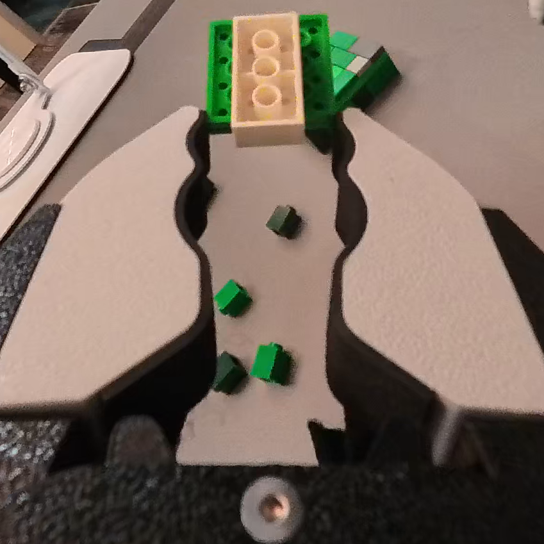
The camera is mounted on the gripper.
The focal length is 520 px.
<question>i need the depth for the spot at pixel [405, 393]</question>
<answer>~7.2cm.</answer>
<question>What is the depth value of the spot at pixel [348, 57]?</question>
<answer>~20.2cm.</answer>
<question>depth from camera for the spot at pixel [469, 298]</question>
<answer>~8.0cm.</answer>
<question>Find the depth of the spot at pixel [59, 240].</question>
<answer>~8.6cm.</answer>
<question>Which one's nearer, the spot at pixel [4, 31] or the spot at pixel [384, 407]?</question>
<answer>The spot at pixel [384, 407].</answer>
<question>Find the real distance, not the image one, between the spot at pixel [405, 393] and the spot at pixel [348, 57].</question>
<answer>~16.8cm.</answer>
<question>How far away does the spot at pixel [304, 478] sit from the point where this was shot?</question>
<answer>~5.9cm.</answer>
